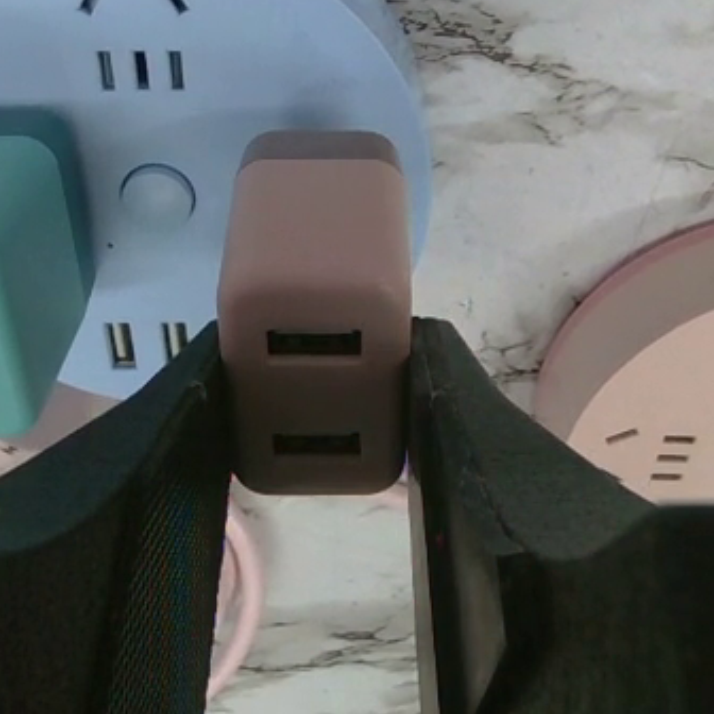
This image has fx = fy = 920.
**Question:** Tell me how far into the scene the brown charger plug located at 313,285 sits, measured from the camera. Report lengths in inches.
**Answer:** approx. 5 inches

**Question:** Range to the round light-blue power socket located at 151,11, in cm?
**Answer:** approx. 16 centimetres

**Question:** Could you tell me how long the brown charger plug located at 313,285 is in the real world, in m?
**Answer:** approx. 0.06 metres

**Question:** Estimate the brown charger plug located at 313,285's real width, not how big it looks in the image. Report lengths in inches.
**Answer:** approx. 1 inch

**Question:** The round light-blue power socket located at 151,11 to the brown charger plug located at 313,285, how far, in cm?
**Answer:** approx. 7 centimetres

